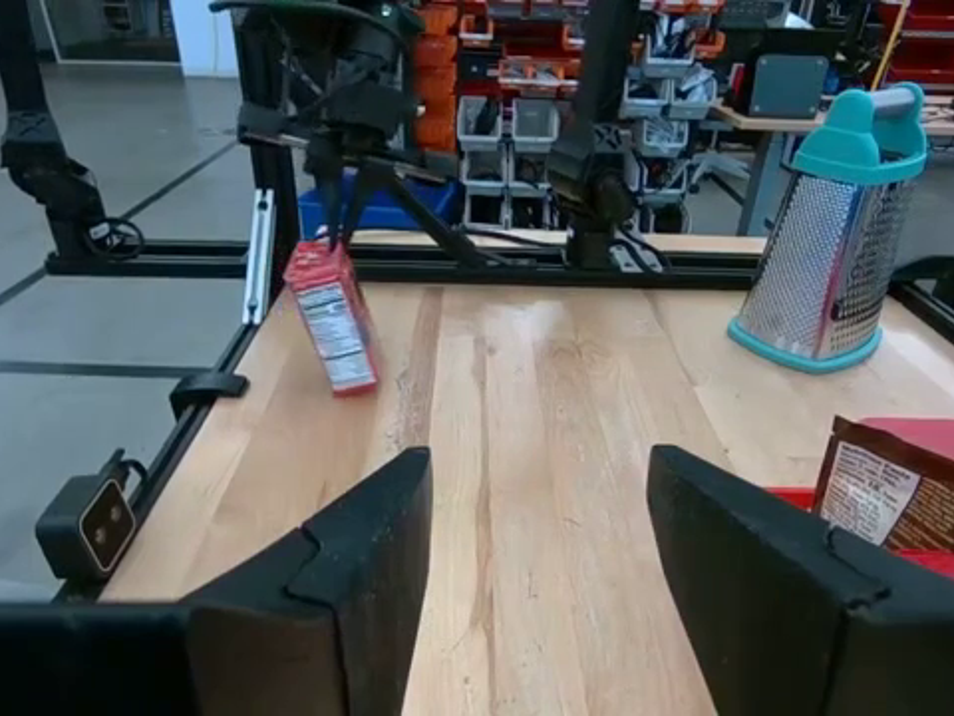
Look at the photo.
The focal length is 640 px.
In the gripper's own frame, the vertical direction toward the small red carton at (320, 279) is down.
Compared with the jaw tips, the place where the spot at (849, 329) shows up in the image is higher.
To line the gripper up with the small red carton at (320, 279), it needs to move 0.13 metres to the left.
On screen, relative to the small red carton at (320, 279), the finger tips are lower.
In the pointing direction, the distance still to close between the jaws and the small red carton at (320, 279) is 0.39 metres.
